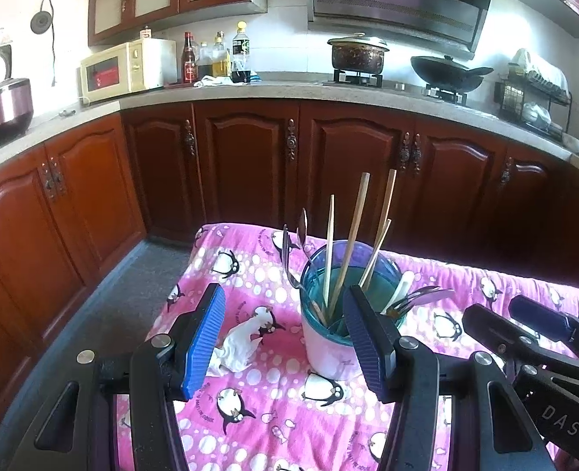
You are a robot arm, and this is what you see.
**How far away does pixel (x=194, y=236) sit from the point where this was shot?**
122.2 cm.

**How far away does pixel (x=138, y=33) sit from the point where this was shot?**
96.9 cm.

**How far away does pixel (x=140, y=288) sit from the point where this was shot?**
104.9 cm.

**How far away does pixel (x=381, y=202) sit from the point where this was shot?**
94.6 cm.

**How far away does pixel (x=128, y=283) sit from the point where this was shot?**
106.2 cm.

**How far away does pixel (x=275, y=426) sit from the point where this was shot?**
24.4 cm.

